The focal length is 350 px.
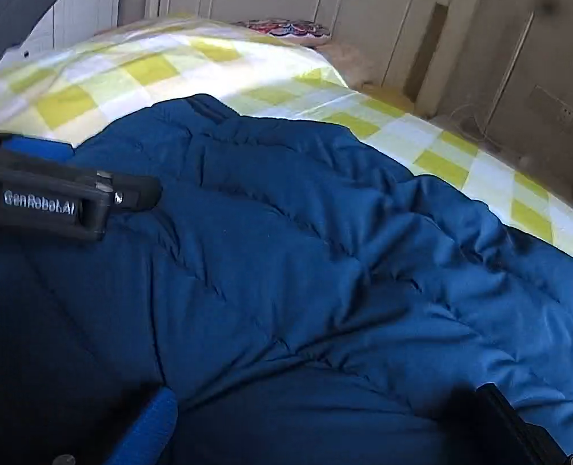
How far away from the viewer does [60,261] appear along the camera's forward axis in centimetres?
14.9

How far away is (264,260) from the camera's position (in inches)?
5.96

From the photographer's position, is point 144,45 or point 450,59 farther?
point 450,59

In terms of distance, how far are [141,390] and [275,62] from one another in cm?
51.9

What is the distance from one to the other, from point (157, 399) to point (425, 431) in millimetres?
92

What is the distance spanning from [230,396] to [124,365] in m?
0.044

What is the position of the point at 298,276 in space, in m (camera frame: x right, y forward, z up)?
(0.005, 0.146, -0.018)

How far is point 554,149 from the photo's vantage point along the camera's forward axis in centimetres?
90.7

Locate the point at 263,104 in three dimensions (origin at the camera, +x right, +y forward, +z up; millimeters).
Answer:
(-33, 434, 167)

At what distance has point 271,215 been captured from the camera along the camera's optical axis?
17.3 cm

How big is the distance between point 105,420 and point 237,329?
0.062 metres

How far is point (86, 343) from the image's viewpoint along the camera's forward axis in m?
0.122

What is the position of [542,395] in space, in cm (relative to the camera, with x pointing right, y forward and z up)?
(11.0, 10.9, -6.7)

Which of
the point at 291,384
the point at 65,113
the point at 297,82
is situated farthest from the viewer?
the point at 297,82

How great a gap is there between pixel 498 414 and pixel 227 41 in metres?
0.561

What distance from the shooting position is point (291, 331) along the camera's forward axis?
131 millimetres

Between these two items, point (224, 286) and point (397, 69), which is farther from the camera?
point (397, 69)

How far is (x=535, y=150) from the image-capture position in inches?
37.48

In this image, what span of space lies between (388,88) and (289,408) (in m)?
1.192

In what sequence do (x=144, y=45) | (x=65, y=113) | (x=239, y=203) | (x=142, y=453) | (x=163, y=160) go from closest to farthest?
(x=142, y=453) < (x=239, y=203) < (x=163, y=160) < (x=65, y=113) < (x=144, y=45)

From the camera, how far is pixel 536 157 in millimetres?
956

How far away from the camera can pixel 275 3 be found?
1.183 meters

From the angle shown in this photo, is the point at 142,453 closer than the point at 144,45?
Yes
